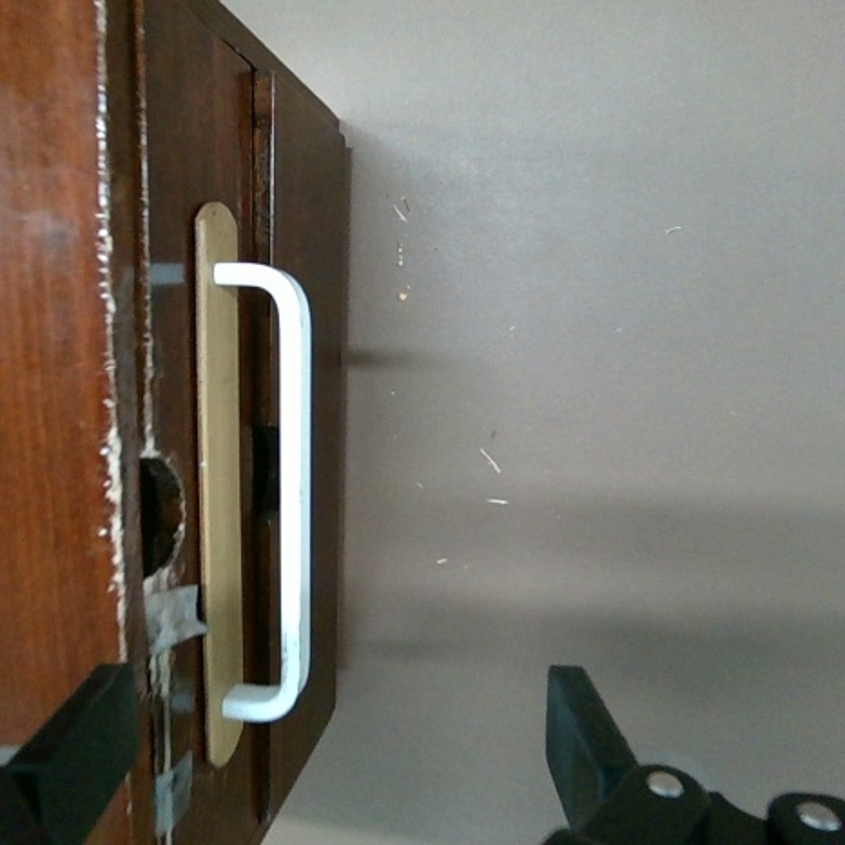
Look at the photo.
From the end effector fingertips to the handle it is 4.0 in.
